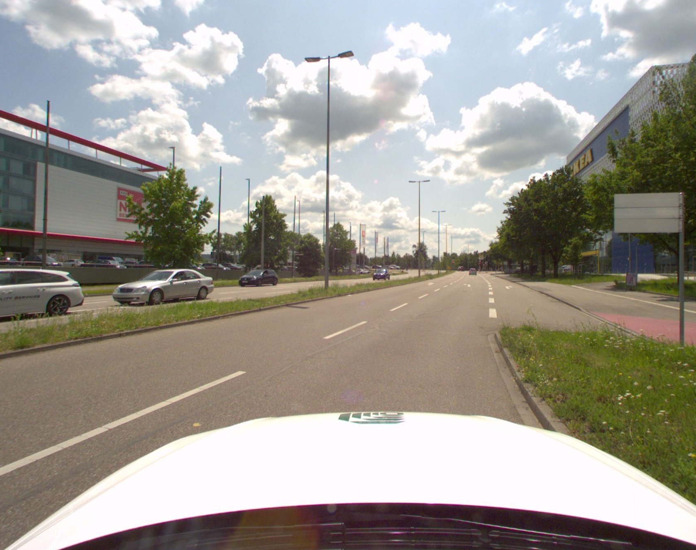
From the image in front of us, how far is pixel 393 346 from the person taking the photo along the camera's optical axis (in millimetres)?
7785

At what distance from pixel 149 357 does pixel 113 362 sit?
488mm

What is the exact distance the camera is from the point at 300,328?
31.7 feet

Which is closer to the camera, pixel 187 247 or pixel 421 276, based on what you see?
pixel 187 247

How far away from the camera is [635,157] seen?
889 inches

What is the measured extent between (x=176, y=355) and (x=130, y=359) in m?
0.65

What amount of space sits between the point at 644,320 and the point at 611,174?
87.7 feet

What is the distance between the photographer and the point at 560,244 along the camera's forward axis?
4981 cm

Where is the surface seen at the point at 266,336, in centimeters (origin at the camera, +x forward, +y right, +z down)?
(865, -174, 128)

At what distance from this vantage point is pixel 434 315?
42.5 ft

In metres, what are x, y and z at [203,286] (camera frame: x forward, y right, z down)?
(18.55, -6.58, 0.47)

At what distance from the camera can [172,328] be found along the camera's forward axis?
30.5 feet

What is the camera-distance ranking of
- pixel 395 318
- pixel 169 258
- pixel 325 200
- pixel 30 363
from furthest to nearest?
pixel 169 258 > pixel 325 200 > pixel 395 318 > pixel 30 363

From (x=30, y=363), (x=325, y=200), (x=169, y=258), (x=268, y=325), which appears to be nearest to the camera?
(x=30, y=363)

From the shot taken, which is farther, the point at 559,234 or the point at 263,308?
the point at 559,234

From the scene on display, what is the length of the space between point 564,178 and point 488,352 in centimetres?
5435

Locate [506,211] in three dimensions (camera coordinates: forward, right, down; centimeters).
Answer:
(5550, 2257, -893)

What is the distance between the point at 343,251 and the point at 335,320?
62248mm

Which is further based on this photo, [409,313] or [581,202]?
[581,202]

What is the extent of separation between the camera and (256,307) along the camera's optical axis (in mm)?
12911

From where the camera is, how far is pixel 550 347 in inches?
268

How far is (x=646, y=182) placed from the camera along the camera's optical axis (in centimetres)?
2827

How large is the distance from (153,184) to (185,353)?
3343 cm
